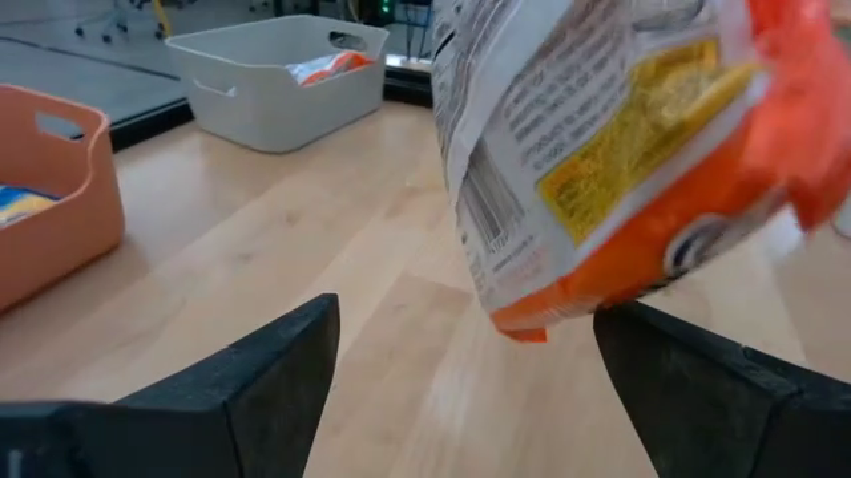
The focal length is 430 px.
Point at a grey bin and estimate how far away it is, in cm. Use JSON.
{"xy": [255, 108], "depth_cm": 37.2}
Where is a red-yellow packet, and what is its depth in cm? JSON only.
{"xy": [642, 117], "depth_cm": 6.2}
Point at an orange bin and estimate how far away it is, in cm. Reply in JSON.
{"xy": [60, 166], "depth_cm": 29.2}
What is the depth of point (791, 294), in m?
0.285
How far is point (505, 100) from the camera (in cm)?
8.8
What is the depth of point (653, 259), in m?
0.065
